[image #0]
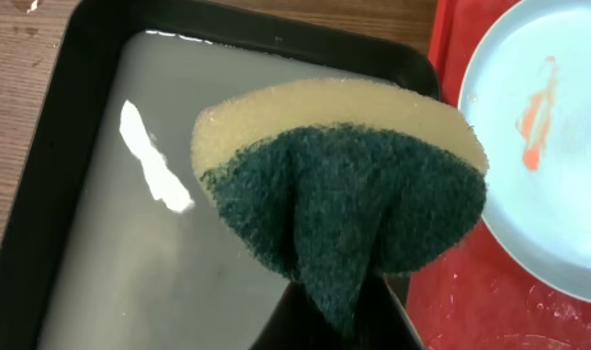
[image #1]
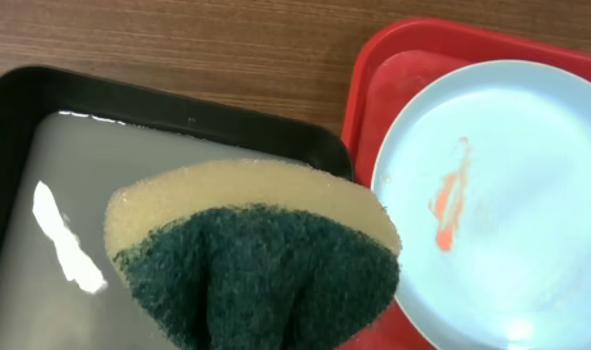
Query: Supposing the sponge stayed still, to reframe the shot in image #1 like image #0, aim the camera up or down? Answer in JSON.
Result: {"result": "down"}
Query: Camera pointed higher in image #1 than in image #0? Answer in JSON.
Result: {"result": "yes"}
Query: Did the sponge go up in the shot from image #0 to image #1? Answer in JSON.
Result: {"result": "no"}
